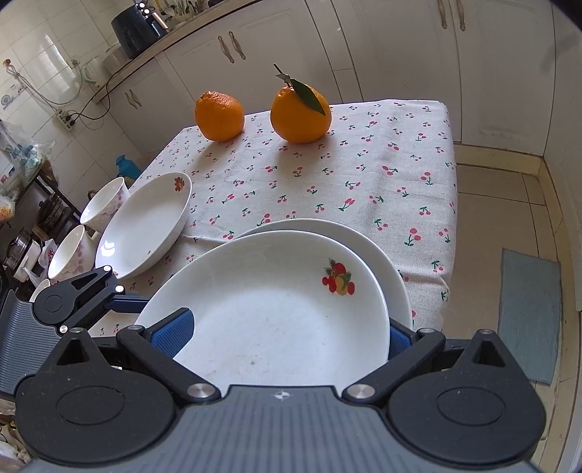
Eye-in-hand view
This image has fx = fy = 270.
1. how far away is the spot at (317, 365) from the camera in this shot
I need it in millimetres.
The spot at (317, 365) sits about 132 mm away.
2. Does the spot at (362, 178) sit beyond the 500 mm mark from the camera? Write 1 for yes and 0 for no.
0
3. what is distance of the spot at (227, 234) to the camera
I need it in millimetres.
Roughly 292 mm.
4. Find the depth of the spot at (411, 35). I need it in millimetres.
Close to 587 mm.
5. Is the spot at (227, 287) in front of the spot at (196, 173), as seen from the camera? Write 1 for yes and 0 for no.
1
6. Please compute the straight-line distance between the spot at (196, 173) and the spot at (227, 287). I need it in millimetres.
roughly 295 mm
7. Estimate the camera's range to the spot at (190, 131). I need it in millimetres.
I'd estimate 553 mm.
